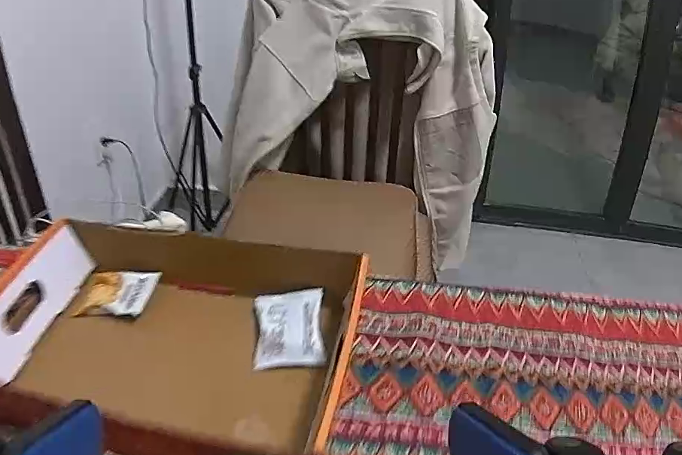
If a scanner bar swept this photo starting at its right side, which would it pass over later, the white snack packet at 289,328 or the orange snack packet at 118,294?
the orange snack packet
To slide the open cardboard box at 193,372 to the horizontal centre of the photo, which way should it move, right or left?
right
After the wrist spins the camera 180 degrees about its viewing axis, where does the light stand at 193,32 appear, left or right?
right
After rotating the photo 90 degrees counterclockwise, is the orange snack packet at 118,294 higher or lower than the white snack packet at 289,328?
lower
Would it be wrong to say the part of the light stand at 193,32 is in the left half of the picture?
no
